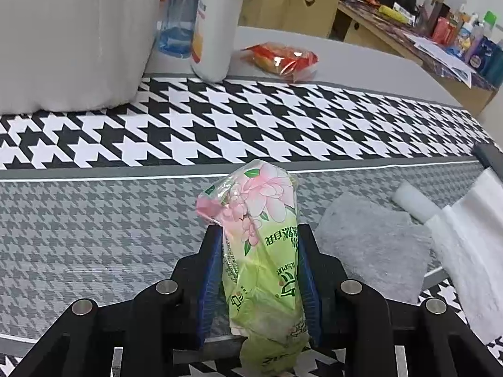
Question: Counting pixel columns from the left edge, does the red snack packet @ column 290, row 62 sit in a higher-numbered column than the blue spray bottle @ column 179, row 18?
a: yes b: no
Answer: a: yes

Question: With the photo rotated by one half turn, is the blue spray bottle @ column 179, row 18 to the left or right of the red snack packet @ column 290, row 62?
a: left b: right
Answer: b: right

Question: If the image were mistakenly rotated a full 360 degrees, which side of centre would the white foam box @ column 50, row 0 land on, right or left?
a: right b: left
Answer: b: left

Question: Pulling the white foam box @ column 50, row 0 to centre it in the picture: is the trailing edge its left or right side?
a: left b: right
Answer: a: left

